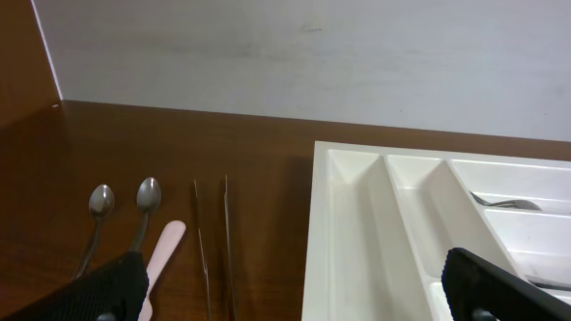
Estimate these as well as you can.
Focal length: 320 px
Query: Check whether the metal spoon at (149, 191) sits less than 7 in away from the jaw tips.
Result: no
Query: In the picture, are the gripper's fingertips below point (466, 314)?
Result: No.
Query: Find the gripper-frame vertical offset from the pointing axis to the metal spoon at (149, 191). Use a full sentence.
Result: The up/down offset of the metal spoon at (149, 191) from the tool axis, in the gripper's frame, is 5.1 in down.
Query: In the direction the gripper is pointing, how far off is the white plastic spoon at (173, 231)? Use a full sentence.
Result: Moving straight along its axis, the tool tip reaches the level of the white plastic spoon at (173, 231) after 7.6 in.
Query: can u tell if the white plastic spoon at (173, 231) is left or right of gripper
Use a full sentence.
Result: In this image, the white plastic spoon at (173, 231) sits on the gripper's left.
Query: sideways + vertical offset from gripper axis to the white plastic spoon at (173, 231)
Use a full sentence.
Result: The alignment correction needed for the white plastic spoon at (173, 231) in the gripper's own frame is 5.2 in to the left and 5.8 in down.
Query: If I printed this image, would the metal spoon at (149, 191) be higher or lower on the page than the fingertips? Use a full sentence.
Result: The metal spoon at (149, 191) is higher in the image.
